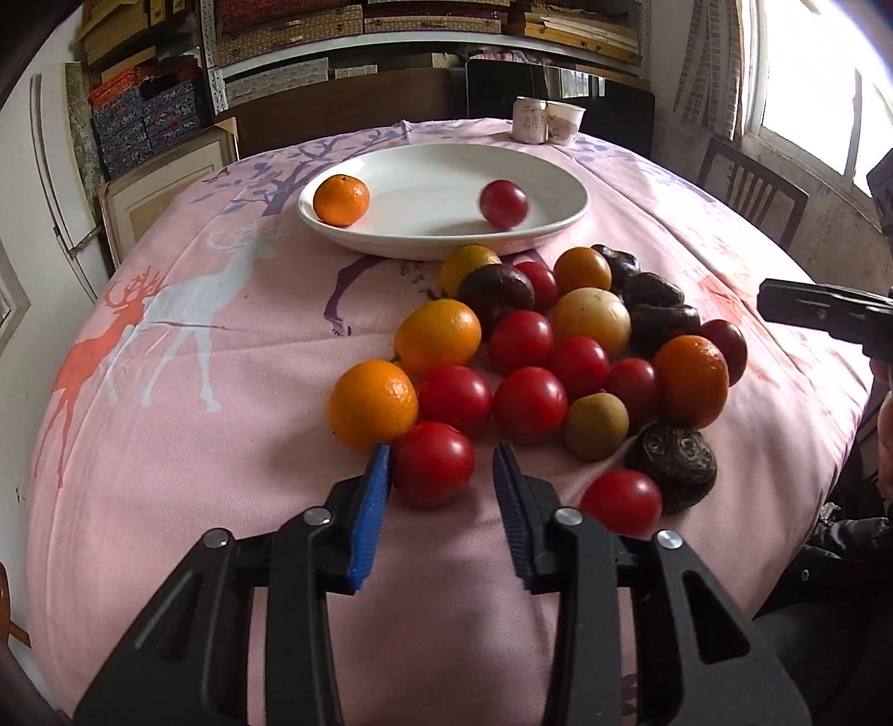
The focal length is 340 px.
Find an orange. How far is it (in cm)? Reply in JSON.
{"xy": [373, 404], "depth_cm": 12.2}
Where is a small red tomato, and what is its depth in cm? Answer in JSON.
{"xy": [433, 464], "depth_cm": 11.2}
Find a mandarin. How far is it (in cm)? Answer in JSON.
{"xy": [342, 200], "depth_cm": 24.3}
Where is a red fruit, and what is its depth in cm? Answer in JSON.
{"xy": [504, 203], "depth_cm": 23.5}
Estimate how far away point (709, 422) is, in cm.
12.2
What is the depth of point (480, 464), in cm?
13.4
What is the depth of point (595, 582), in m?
0.054
